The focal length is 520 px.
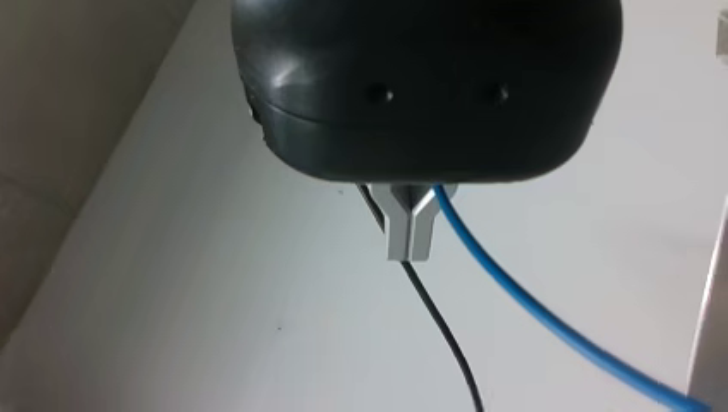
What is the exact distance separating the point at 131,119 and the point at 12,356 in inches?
14.10

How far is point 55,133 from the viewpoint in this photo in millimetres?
694

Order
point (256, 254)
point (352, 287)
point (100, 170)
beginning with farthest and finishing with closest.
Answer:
point (100, 170) > point (256, 254) > point (352, 287)

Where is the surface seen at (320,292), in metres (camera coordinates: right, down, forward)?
(-0.046, 0.065, 0.479)

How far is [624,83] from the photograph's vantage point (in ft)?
1.337

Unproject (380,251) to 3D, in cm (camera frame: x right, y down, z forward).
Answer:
(0.9, 2.6, 46.6)

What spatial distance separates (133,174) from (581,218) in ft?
1.925

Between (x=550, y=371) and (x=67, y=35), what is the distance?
0.707 metres

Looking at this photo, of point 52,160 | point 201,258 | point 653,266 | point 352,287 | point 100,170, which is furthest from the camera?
point 100,170

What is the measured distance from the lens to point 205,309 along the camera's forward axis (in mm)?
540

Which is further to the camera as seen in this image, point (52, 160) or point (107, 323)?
point (52, 160)

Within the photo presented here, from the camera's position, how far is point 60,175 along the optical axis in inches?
27.87

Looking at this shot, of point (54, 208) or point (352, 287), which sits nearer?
point (352, 287)

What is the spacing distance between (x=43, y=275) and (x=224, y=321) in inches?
13.91

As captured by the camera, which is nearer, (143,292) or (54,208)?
(143,292)

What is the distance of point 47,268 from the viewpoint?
0.712 metres

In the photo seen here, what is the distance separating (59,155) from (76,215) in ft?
0.284

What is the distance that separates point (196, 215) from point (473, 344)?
377mm

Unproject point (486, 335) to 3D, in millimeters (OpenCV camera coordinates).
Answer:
(83, 81, 372)

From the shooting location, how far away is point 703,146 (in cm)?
35.9

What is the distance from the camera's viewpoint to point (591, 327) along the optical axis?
342mm

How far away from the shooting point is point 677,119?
1.231ft

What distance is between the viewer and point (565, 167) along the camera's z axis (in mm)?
400
